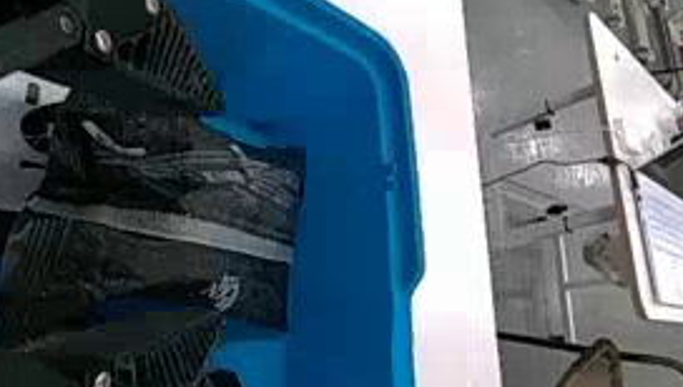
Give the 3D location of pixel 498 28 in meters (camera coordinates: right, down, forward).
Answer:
(0.704, -0.737, 2.391)

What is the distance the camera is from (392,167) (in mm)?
259

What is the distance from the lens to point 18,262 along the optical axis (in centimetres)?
15.8

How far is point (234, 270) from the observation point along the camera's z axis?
20.5 centimetres

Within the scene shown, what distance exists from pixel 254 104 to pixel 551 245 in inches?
84.61

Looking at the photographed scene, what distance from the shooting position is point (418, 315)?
0.36 m

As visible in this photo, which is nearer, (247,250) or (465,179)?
(247,250)

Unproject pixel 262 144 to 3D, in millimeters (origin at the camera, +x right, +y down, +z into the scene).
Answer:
(-42, -26, 304)

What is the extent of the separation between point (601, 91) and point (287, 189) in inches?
35.03

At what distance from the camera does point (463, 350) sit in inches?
15.12

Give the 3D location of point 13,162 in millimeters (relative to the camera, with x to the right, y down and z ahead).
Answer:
(-103, -10, 186)

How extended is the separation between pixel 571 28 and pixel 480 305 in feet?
10.17

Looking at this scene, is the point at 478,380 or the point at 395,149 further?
the point at 478,380

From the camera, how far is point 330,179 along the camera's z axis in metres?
0.28

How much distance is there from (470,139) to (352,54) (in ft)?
0.74

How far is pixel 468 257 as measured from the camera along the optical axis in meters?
0.41

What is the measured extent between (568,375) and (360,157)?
1.11 metres

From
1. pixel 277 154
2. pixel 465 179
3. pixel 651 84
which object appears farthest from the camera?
pixel 651 84

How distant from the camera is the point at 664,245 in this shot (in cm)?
95.2

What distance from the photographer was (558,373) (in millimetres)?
2033

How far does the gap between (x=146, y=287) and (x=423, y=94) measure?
30.0 cm

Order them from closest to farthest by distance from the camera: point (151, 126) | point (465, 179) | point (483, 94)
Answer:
1. point (151, 126)
2. point (465, 179)
3. point (483, 94)

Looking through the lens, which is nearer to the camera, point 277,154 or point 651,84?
point 277,154
